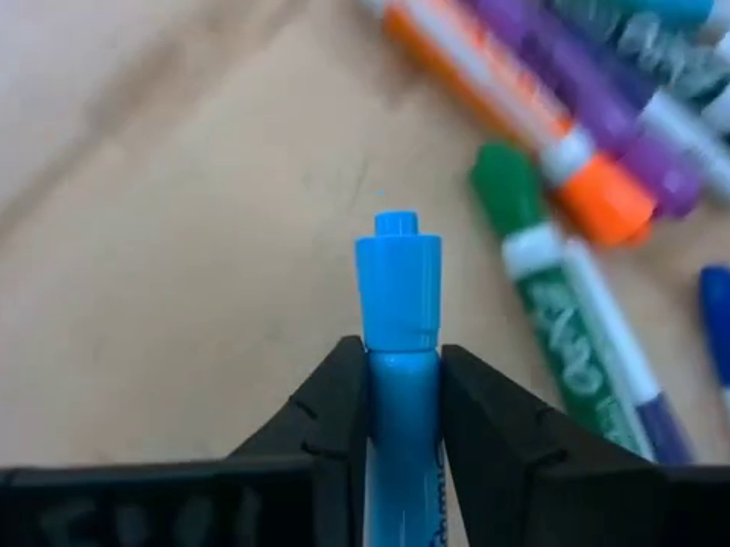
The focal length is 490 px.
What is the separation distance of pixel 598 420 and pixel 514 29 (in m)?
0.11

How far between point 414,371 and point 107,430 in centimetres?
8.5

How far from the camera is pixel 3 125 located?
0.13m

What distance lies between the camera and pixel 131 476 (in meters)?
0.04

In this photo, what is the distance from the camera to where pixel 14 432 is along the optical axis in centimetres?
12.3

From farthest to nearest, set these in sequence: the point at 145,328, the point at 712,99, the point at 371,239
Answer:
the point at 712,99
the point at 145,328
the point at 371,239

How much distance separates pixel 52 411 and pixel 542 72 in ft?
0.54

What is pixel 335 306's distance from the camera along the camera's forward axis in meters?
0.14

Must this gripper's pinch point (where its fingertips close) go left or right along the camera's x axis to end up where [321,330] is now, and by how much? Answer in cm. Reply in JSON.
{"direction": "left", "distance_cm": 2.2}

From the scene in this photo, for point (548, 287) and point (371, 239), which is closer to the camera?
point (371, 239)

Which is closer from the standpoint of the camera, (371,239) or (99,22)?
(371,239)

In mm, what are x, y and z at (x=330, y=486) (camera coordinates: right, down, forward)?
(-3, 19, 44)

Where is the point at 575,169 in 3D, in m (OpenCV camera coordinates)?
(0.061, -0.030, 0.142)

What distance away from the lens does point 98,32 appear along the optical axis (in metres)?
0.14

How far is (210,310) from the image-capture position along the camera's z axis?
13.4 centimetres

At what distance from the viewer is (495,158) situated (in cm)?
13.9

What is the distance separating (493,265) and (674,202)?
5.7 cm

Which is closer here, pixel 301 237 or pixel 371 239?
pixel 371 239

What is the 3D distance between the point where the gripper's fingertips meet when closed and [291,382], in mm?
41

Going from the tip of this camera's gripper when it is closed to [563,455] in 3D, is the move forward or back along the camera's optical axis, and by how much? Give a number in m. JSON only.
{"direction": "back", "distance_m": 0.048}

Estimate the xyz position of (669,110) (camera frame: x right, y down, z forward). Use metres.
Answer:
(0.096, -0.051, 0.154)

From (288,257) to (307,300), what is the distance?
0.01 m

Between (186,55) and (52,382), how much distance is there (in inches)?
3.86

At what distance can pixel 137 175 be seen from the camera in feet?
0.45

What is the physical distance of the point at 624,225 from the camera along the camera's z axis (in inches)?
5.57

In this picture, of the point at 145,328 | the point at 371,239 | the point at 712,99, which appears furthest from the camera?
the point at 712,99

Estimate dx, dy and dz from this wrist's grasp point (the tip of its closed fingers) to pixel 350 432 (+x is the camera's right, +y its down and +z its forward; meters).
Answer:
(-0.012, 0.001, -0.043)
